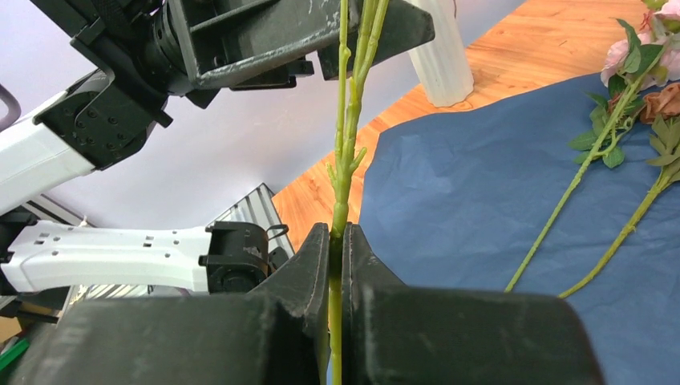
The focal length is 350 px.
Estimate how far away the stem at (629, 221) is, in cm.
35.0
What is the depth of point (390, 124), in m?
0.644
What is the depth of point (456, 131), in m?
0.534
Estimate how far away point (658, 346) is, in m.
0.268
